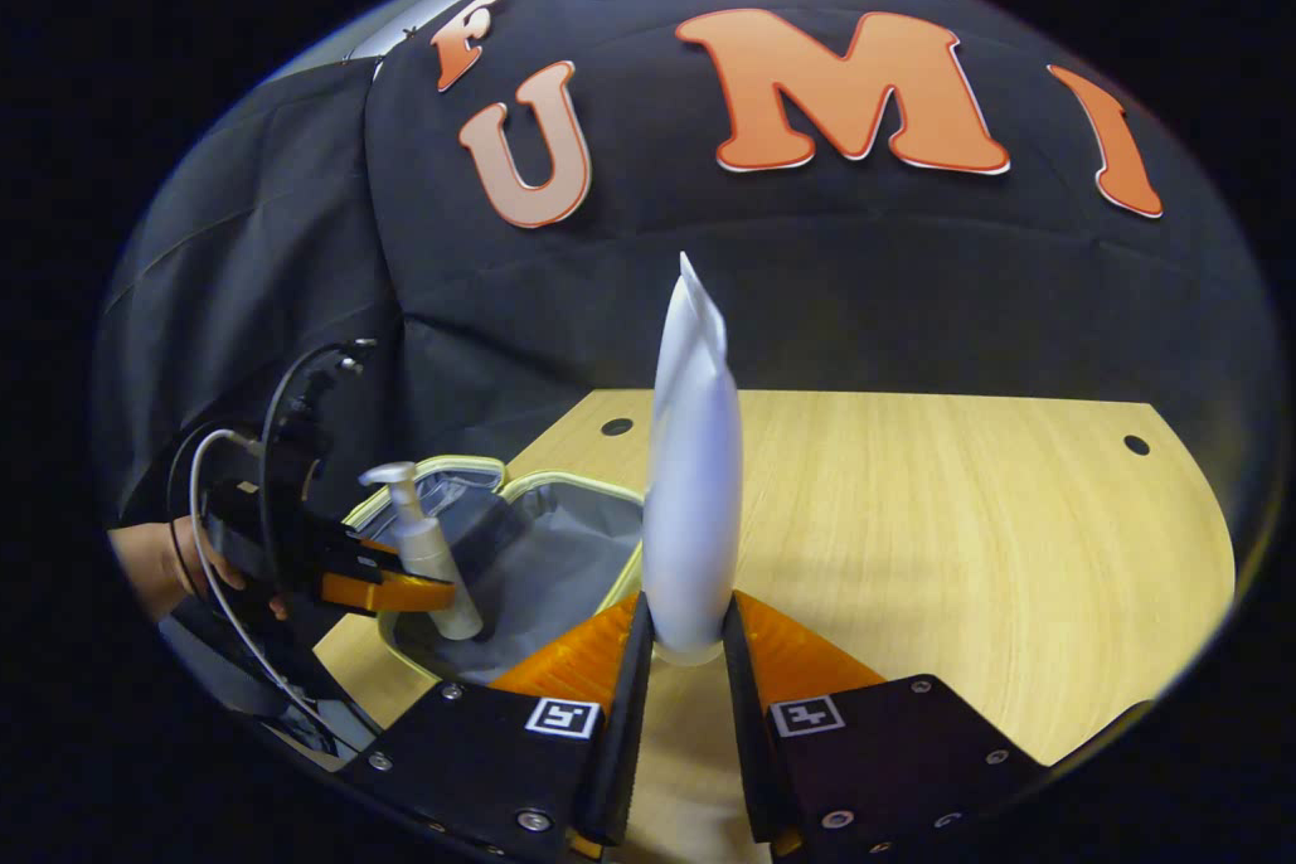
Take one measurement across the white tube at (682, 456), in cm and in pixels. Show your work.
Actual span ≈ 2.5 cm
Edges: (649, 454), (742, 461)
Apparent span = √((742 - 649)² + (461 - 454)²) = 93 px
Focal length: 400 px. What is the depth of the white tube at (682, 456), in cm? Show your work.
Distance from the camera = focal length · actual span / apparent span = 400 · 2.5 / 93 = 10.8 cm
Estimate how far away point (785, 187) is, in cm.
38.5
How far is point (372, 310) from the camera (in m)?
0.565
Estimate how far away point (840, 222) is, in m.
0.395
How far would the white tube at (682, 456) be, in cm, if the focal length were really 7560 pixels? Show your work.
Distance from the camera = focal length · actual span / apparent span = 7560 · 2.5 / 93 = 203.2 cm
